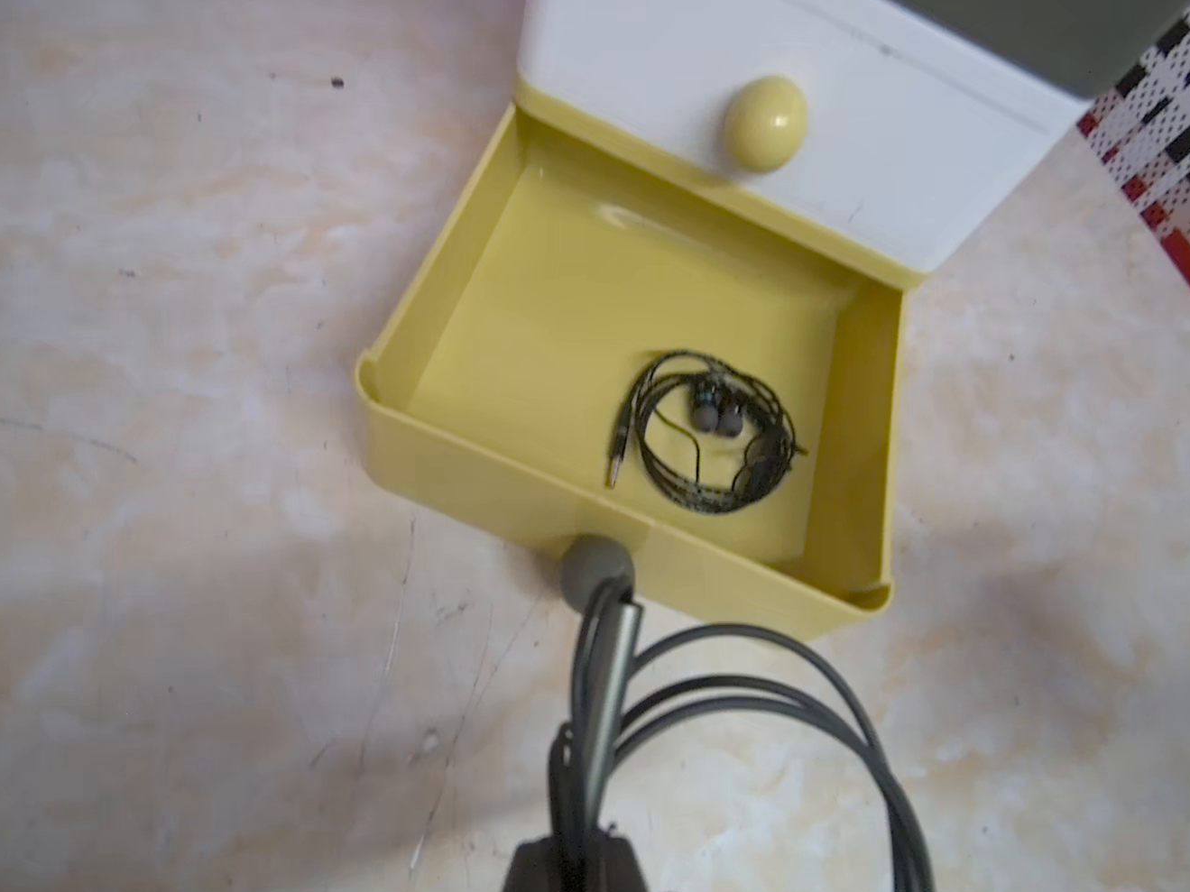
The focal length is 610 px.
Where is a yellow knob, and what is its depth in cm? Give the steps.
Pixel: (767, 111)
Edges: (735, 97), (798, 149)
Size in pixels = sqrt((798 - 735)^2 + (149 - 97)^2) = 82 px
Physical size: about 2.9 cm
Distance = focal length * physical size / size in pixels = 610 * 2.9 / 82 = 21.6 cm
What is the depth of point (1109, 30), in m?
0.18
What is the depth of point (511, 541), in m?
0.25
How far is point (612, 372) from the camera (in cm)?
29.0
